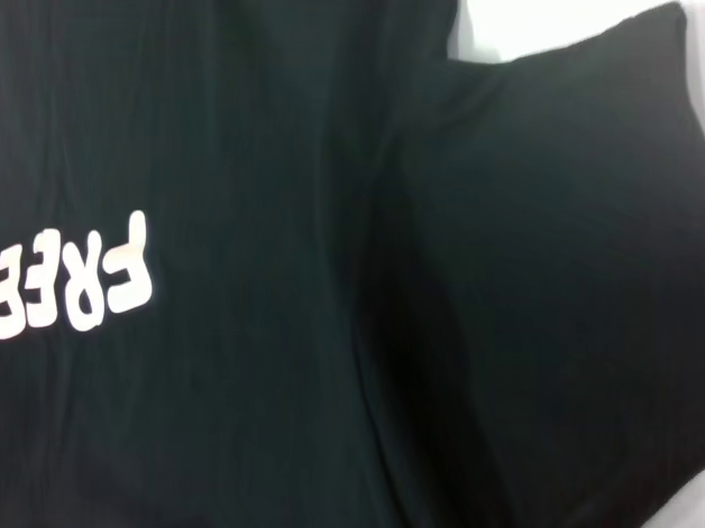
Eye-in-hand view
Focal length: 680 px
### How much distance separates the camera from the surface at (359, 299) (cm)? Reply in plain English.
The depth at the surface at (359, 299) is 24.3 centimetres.

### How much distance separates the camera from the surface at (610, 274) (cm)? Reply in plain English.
The depth at the surface at (610, 274) is 19.1 centimetres.

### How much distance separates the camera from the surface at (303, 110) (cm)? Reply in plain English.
The depth at the surface at (303, 110) is 27.2 centimetres.

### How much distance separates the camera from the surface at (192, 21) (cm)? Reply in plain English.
The depth at the surface at (192, 21) is 32.4 centimetres.

